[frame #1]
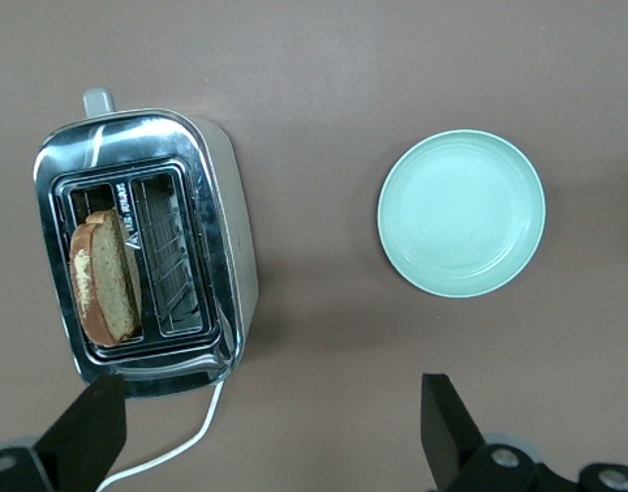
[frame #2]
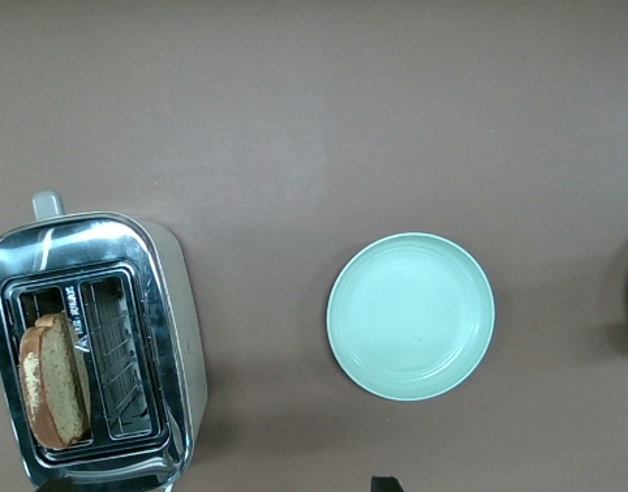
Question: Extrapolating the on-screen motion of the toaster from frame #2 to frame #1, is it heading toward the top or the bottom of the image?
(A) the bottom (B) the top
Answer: B

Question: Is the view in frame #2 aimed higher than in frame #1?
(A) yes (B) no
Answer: A

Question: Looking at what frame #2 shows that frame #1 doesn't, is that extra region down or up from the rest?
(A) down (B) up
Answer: B

